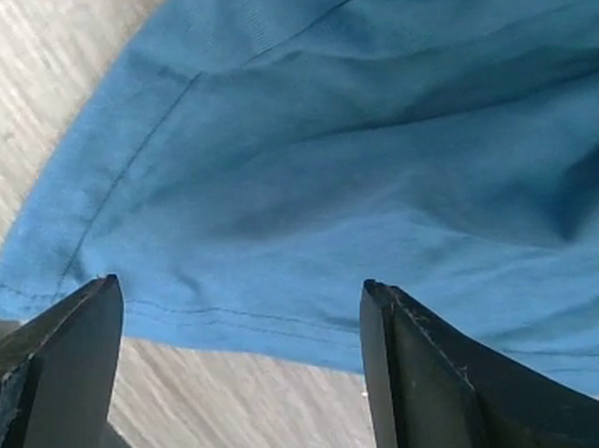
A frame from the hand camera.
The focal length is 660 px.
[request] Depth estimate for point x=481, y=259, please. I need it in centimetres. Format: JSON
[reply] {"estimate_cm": 19.3}
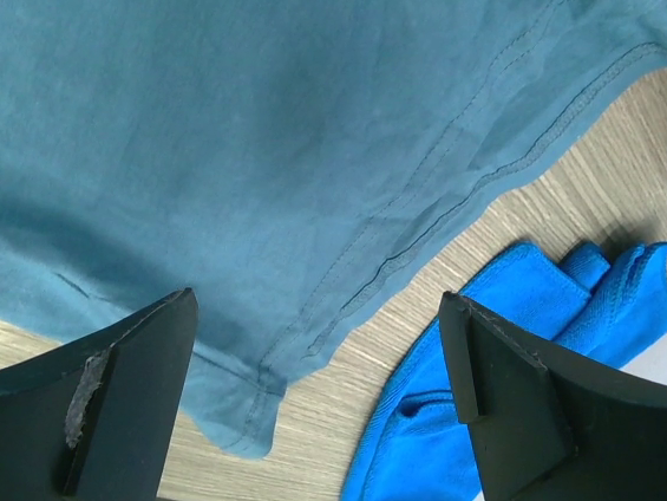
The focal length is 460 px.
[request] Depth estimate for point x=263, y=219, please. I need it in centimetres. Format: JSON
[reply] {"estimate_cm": 19.0}
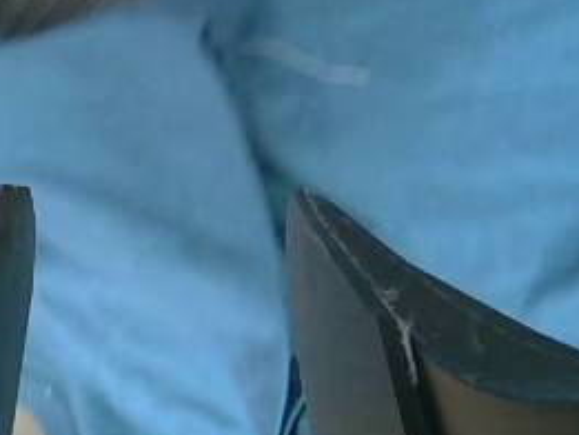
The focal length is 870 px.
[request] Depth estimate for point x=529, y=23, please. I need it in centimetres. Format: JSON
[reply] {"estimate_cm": 16.9}
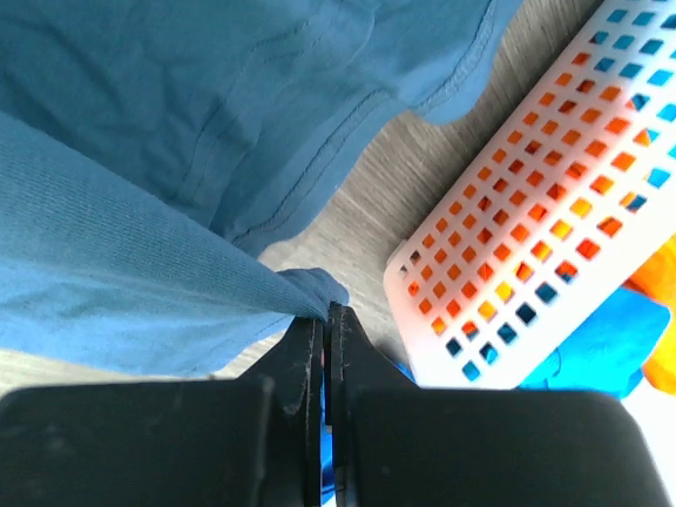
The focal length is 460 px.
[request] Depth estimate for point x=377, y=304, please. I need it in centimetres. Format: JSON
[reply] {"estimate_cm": 28.4}
